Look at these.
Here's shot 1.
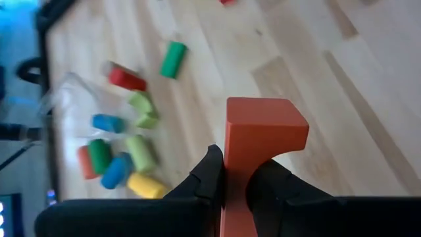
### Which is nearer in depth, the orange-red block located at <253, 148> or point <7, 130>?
The orange-red block located at <253, 148>.

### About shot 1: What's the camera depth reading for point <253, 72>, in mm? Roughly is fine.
304 mm.

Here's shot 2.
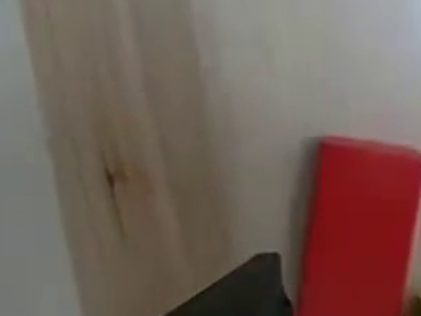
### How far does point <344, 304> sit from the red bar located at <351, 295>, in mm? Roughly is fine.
3 mm.

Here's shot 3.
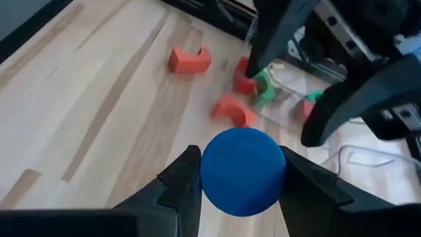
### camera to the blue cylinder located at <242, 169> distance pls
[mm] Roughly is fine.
88 mm.

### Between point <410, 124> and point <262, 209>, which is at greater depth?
Point <410, 124>.

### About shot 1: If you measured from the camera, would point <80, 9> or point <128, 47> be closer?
Point <128, 47>.

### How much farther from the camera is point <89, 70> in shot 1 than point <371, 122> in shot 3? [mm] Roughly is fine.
302 mm.

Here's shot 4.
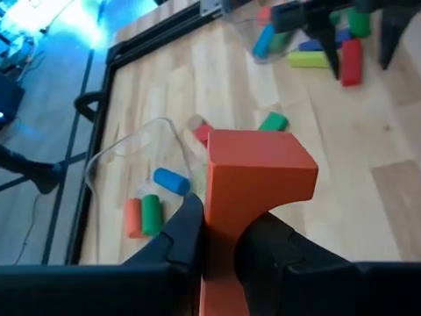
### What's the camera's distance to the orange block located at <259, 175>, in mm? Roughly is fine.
79 mm.

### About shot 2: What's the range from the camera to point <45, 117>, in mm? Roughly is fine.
153 mm.

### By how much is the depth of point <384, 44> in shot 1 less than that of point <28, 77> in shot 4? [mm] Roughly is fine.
3272 mm.

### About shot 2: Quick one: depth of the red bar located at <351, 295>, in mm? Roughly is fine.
132 mm.

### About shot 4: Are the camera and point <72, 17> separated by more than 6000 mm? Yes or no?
No.

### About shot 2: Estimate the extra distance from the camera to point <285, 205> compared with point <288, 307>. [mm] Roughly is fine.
36 mm.

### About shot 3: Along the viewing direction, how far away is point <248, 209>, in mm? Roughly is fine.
87 mm.

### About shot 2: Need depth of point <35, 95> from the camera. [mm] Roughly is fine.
152 mm.

